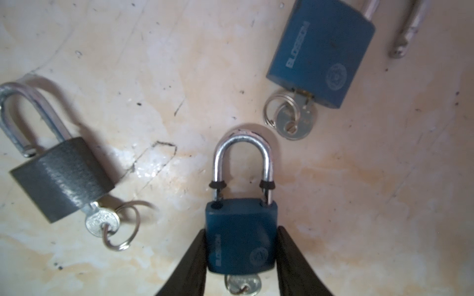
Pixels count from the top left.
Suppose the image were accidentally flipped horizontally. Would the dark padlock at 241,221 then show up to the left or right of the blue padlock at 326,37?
right
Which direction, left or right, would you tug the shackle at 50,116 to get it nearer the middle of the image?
right
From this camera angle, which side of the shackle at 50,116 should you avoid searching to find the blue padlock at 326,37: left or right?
left
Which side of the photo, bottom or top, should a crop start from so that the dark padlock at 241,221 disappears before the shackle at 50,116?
bottom
